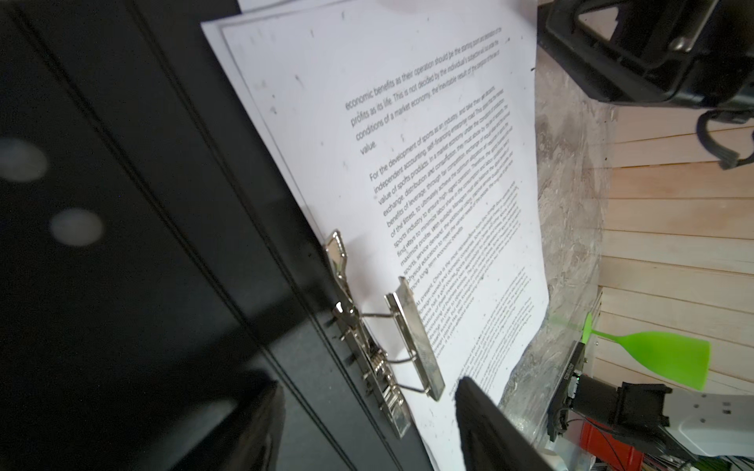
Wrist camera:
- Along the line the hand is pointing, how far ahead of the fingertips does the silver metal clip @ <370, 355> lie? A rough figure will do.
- 3cm
